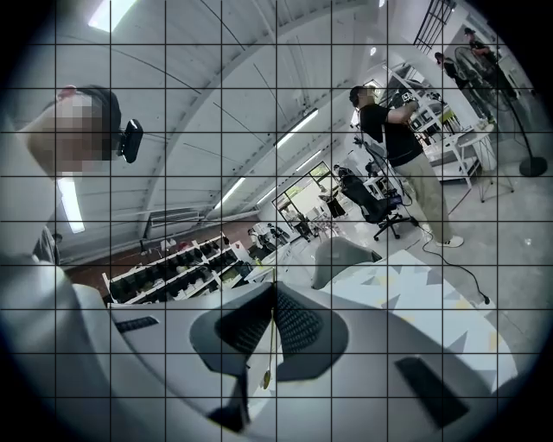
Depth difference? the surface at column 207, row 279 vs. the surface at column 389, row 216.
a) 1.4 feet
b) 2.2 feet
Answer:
b
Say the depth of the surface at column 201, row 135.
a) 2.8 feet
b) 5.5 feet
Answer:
b
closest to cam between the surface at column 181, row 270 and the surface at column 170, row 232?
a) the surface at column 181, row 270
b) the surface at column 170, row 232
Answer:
a
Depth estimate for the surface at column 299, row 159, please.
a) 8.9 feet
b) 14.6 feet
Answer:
b
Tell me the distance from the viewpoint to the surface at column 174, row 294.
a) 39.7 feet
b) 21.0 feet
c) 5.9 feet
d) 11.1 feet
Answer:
c
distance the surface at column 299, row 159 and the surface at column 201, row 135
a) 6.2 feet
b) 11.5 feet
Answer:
b
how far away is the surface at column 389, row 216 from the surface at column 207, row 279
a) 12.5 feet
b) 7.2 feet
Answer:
a
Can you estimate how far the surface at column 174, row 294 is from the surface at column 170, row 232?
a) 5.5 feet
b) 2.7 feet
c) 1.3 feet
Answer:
a
